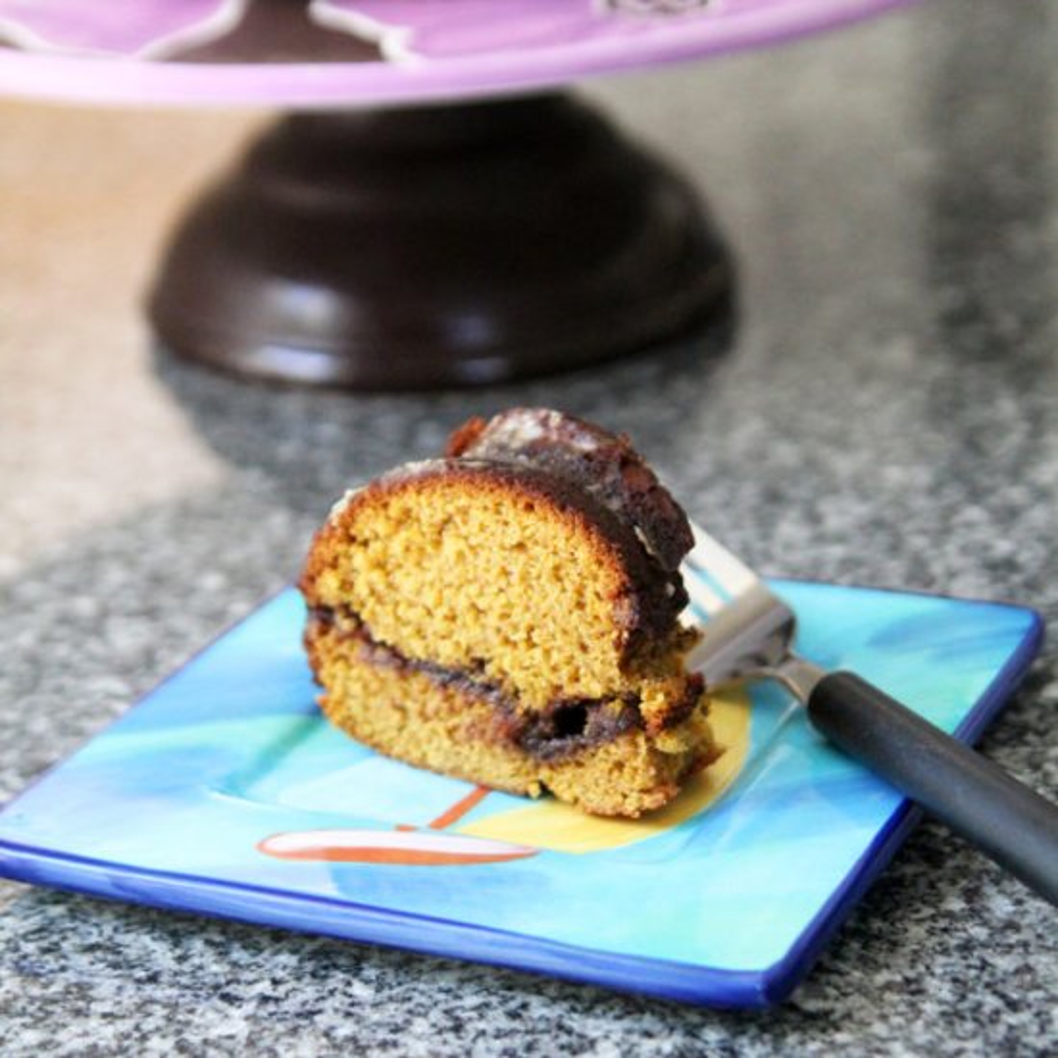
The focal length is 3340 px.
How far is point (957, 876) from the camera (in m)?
0.623
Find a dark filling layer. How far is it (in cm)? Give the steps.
Location: (514, 722)
Endpoints: (310, 614), (676, 722)
Size in pixels = sqrt((676 - 310)^2 + (722 - 614)^2) = 382 px
Physical size ≈ 7.3 cm
Distance from the camera = focal length * physical size / size in pixels = 3340 * 7.3 / 382 = 63.8 cm
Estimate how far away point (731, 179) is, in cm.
108.0
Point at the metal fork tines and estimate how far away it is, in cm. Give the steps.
Location: (741, 622)
Endpoints: (691, 524), (803, 701)
Size in pixels = sqrt((803 - 691)^2 + (701 - 524)^2) = 209 px
Physical size ≈ 4.3 cm
Distance from the camera = focal length * physical size / size in pixels = 3340 * 4.3 / 209 = 68.7 cm
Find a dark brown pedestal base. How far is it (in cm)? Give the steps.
Location: (439, 252)
Endpoints: (162, 270), (710, 229)
Size in pixels = sqrt((710 - 162)^2 + (270 - 229)^2) = 550 px
Physical size ≈ 14.6 cm
Distance from the camera = focal length * physical size / size in pixels = 3340 * 14.6 / 550 = 88.7 cm
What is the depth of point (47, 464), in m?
0.882
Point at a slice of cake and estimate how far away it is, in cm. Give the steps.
Location: (516, 616)
Endpoints: (351, 493), (712, 758)
Size in pixels = sqrt((712 - 351)^2 + (758 - 493)^2) = 448 px
Physical size ≈ 8.6 cm
Distance from the camera = focal length * physical size / size in pixels = 3340 * 8.6 / 448 = 64.1 cm
